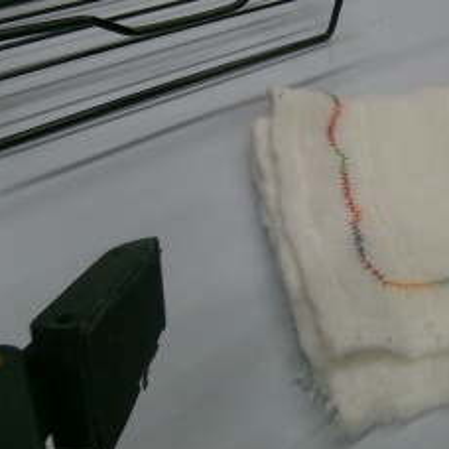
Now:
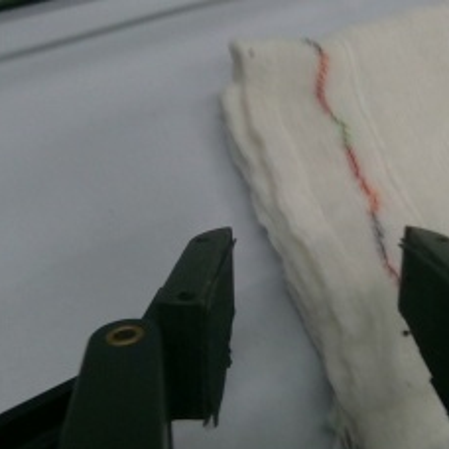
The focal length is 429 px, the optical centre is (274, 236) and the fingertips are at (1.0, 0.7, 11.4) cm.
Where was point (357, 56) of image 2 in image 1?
[367, 109]
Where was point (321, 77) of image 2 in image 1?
[334, 119]
